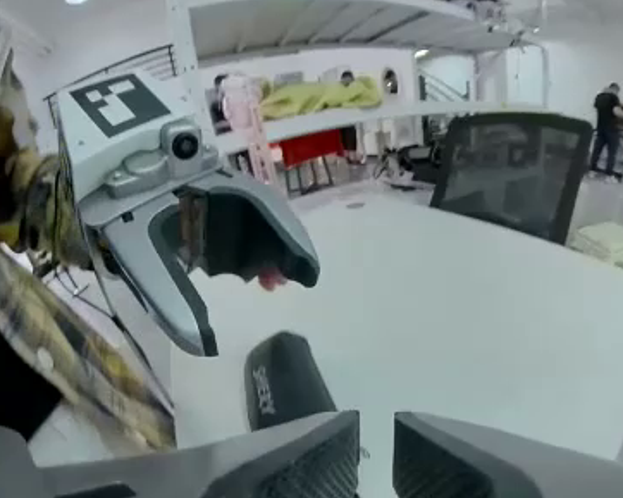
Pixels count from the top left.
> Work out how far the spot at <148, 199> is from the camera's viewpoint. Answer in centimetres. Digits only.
15.5
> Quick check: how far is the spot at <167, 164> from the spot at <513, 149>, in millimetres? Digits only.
860
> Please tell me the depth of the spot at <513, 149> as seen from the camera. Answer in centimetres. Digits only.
61.9
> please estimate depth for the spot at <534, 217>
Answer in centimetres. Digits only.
55.3
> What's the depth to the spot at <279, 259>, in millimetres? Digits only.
184
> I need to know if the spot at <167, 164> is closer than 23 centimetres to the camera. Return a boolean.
True
